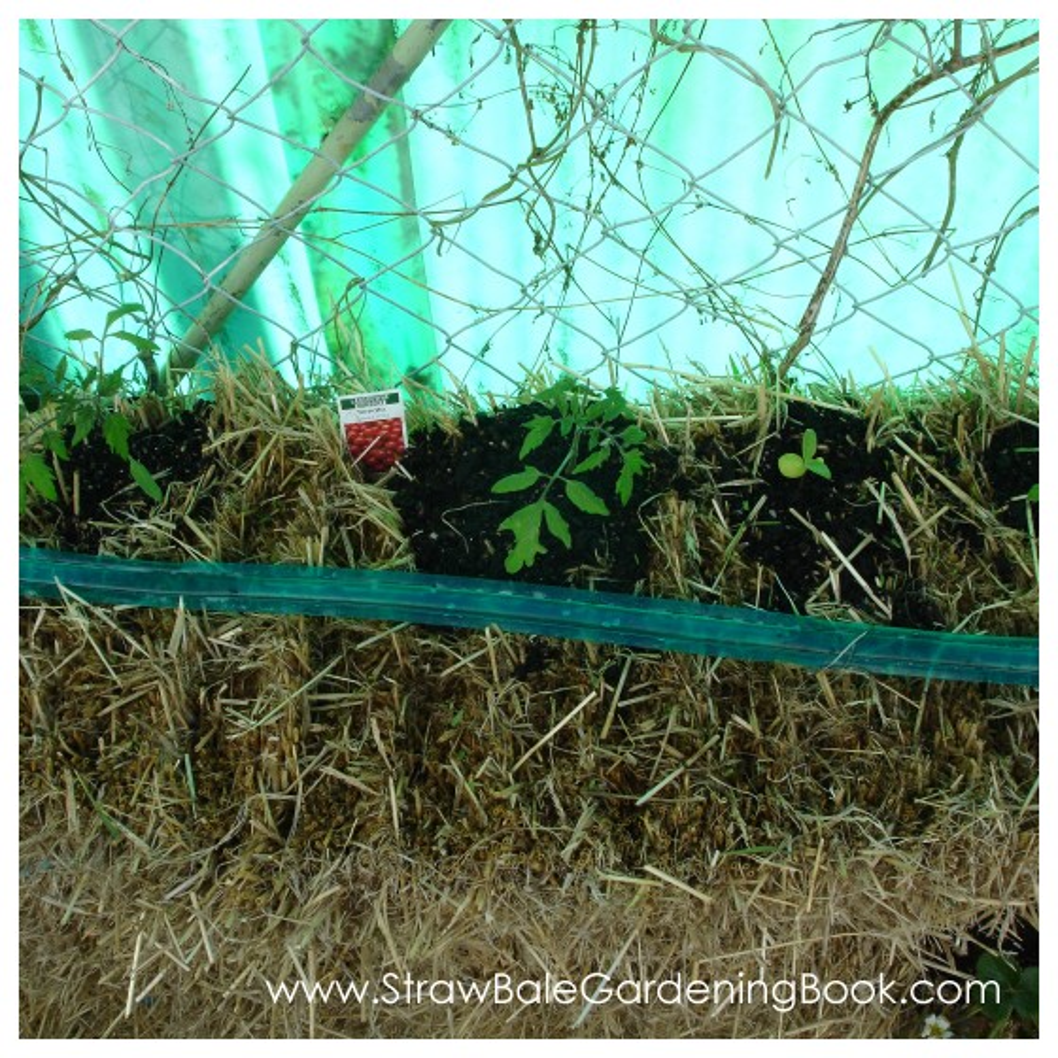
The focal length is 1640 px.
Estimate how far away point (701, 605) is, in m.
1.38
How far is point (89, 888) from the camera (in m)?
1.38
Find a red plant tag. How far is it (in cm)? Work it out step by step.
Position in the image: (375, 427)
Opposite edges: (365, 393), (384, 469)
Size in the image = sqrt((384 - 365)^2 + (469 - 393)^2) = 78 px
Real size ≈ 7.0 cm
Distance = focal length * real size / size in the image = 1640 * 7.0 / 78 = 147.2 cm
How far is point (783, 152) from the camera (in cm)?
153.4
